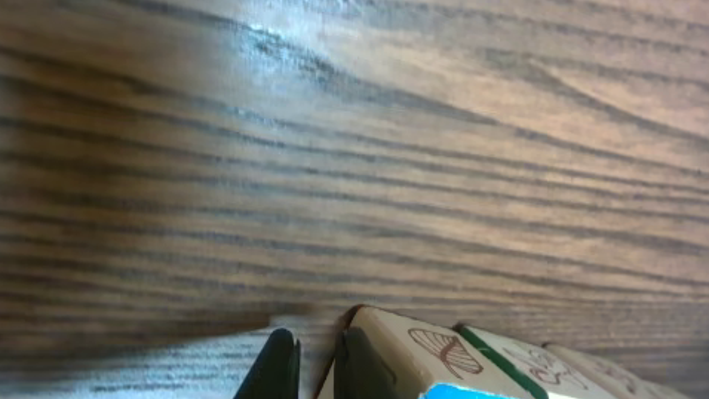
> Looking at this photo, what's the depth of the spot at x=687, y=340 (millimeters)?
About 163 mm from the camera.
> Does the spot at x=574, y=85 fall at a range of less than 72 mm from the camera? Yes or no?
No
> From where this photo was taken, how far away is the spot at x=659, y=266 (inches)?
It's 5.9 in away.
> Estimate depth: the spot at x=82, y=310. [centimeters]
Estimated at 8.9 cm.
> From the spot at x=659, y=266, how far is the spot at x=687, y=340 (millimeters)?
It comes to 33 mm.
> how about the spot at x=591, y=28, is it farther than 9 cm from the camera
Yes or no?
Yes
